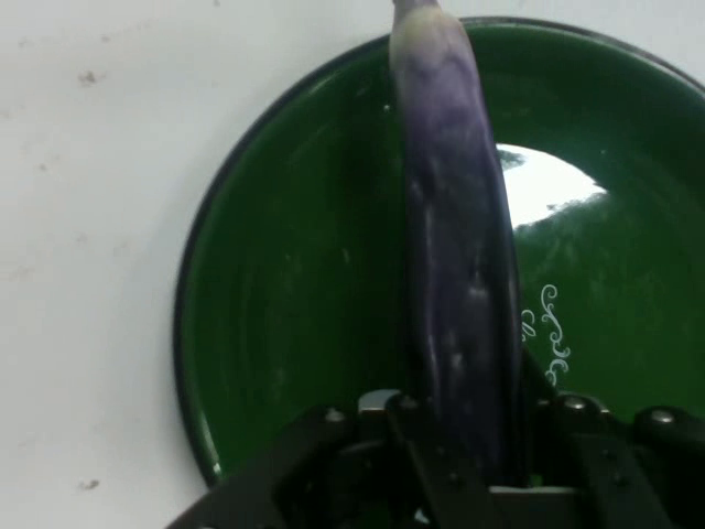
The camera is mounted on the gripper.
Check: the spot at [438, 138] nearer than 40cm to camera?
Yes

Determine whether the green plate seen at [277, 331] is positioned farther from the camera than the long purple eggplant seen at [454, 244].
Yes

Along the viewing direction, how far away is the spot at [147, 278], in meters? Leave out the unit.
0.268

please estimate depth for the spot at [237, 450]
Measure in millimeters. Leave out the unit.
233

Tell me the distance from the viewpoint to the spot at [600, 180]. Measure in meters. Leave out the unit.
0.269

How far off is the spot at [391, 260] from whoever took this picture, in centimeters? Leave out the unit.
26.1

